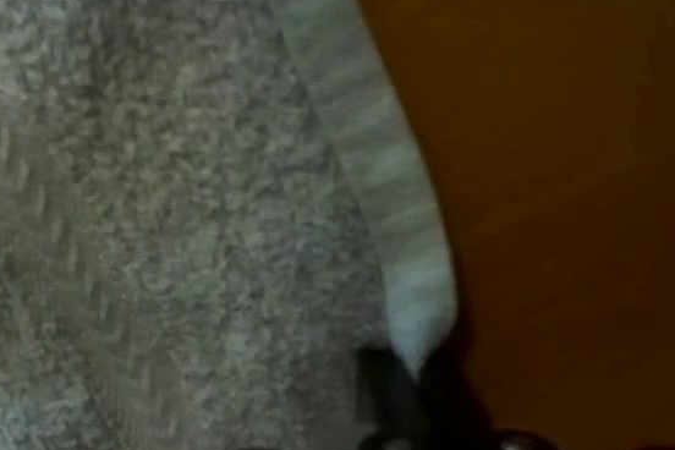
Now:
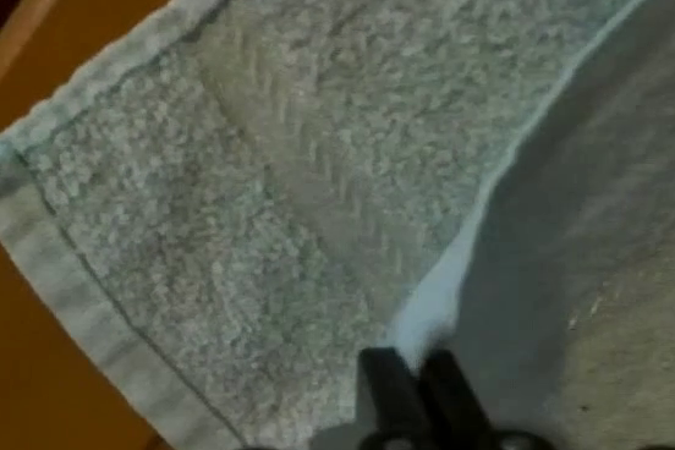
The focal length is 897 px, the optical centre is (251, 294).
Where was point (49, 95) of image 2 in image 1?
out of view
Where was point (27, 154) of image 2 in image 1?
out of view
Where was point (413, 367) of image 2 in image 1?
on the gripper
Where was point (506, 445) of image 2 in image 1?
on the gripper
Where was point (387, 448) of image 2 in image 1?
on the gripper
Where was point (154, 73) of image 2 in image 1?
out of view
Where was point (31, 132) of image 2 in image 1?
out of view
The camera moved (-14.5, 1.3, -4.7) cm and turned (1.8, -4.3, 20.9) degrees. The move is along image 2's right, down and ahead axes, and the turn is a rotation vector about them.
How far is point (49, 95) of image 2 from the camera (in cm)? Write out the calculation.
In image 1: out of view, so can't triangulate
Depth by eye ≈ 20.0 cm
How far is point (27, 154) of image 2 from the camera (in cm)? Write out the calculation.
In image 1: out of view, so can't triangulate
Depth by eye ≈ 20.0 cm
